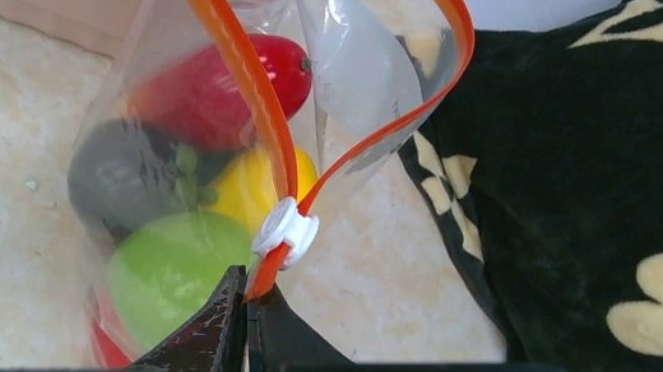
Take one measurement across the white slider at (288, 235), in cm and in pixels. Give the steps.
Real size ≈ 1.2 cm
Edge pixels: (265, 220), (307, 248)
Size in pixels = √((307 - 265)² + (248 - 220)²) = 50 px
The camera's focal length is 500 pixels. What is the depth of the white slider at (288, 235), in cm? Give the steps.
Depth = focal length × real size / size in pixels = 500 × 1.2 / 50 = 12.0 cm
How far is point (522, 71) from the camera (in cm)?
45.4
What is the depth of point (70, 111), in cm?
36.8
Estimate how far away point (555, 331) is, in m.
0.415
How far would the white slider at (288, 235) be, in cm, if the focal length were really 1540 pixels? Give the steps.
Depth = focal length × real size / size in pixels = 1540 × 1.2 / 50 = 37.0 cm
